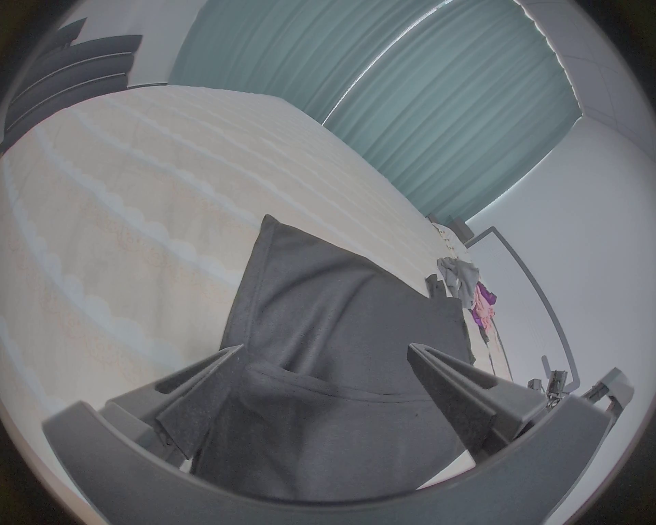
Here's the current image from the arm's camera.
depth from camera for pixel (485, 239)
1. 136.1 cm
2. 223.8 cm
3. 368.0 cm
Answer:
1. 136.1 cm
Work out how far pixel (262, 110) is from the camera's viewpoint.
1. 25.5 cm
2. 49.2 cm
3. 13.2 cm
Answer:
2. 49.2 cm
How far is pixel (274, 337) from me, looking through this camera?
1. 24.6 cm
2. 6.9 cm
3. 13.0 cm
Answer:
3. 13.0 cm
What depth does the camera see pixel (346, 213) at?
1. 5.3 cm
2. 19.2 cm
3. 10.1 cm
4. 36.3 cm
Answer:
4. 36.3 cm
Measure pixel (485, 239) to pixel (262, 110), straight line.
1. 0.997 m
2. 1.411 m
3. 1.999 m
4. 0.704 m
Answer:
3. 1.999 m
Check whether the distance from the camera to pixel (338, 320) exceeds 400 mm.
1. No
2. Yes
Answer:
1. No
